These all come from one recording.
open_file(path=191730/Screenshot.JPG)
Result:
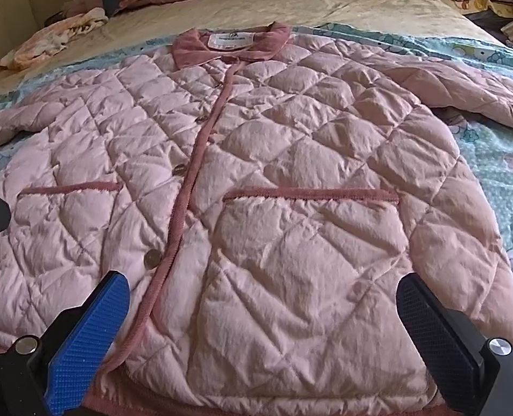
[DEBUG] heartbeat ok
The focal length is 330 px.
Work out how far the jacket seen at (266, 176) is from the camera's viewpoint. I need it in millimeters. 288
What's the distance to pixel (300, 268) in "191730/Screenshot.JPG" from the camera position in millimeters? 216
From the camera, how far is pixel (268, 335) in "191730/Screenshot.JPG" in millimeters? 187
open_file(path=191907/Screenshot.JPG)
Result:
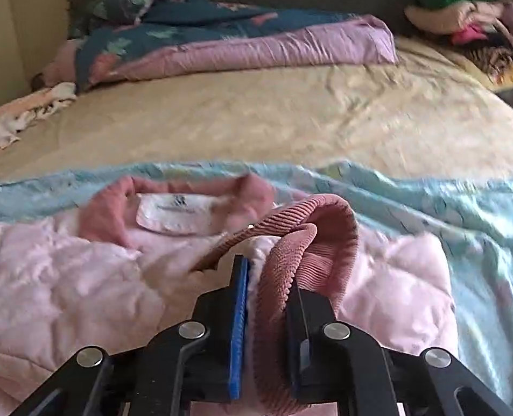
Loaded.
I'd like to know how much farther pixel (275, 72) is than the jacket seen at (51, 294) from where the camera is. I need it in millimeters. 713
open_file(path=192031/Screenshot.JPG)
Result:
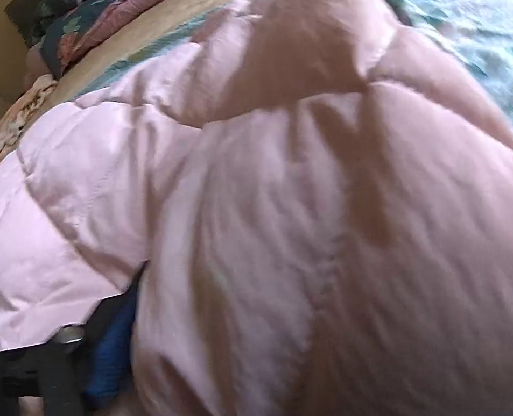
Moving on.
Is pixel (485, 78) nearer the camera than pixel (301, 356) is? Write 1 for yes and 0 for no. 0
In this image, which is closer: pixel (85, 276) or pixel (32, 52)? pixel (85, 276)
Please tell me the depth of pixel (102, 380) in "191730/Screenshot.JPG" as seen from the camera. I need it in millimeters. 187
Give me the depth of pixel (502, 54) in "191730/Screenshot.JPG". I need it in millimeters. 486
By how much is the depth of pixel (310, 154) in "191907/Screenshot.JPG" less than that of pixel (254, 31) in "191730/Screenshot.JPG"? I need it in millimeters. 86
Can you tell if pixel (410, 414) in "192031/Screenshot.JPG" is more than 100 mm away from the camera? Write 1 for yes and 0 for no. 0
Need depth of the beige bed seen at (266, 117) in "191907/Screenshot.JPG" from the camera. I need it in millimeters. 665
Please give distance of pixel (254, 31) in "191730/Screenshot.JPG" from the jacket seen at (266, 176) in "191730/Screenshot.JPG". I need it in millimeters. 459
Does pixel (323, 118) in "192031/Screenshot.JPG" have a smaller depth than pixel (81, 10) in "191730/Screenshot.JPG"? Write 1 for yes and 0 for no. 1
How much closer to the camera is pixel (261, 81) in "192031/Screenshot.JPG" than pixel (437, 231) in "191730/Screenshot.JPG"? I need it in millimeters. 125
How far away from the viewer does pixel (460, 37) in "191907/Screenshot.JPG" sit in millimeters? 1064
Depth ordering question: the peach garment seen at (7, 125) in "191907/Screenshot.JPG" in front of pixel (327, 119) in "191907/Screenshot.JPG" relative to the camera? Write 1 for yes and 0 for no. 0
